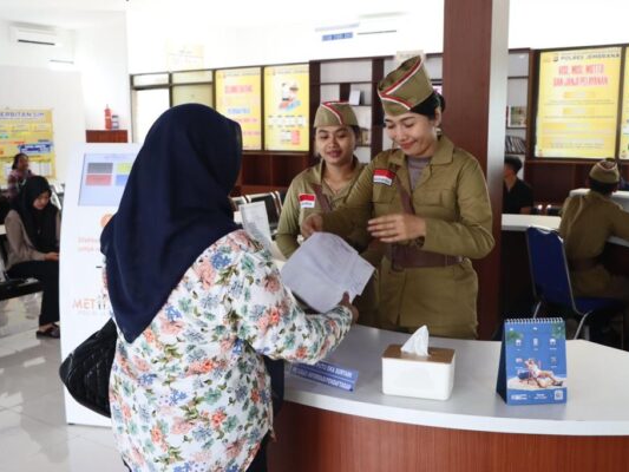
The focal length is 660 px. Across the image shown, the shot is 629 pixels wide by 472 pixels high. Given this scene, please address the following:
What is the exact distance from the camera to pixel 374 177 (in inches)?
94.6

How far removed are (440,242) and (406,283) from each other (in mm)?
317

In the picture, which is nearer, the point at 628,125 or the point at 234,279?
the point at 234,279

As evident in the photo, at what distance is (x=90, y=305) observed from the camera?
3.59 m

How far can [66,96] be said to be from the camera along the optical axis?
12.4 m

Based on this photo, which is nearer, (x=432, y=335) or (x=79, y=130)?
(x=432, y=335)

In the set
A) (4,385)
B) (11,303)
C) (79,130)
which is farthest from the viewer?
(79,130)

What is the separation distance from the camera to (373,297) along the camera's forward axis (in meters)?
2.75

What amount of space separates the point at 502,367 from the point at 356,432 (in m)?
0.42

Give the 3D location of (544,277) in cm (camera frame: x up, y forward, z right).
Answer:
(-26, 405, 142)

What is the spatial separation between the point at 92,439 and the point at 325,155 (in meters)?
2.05

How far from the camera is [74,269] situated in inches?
142

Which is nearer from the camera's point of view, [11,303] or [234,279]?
[234,279]

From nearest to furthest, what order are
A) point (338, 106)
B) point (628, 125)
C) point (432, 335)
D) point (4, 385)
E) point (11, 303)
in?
point (432, 335)
point (338, 106)
point (4, 385)
point (11, 303)
point (628, 125)

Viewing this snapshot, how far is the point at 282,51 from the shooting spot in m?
12.5

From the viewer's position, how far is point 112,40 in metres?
12.6

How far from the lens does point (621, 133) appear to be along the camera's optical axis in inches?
325

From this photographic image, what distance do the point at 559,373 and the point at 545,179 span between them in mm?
7915

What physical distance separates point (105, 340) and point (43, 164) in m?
11.4

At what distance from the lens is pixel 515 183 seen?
6787mm

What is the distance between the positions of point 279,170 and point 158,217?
394 inches

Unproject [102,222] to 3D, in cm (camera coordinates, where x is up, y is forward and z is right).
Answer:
(7, 353, -114)

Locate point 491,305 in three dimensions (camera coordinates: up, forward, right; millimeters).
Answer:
(-357, 3398, 916)
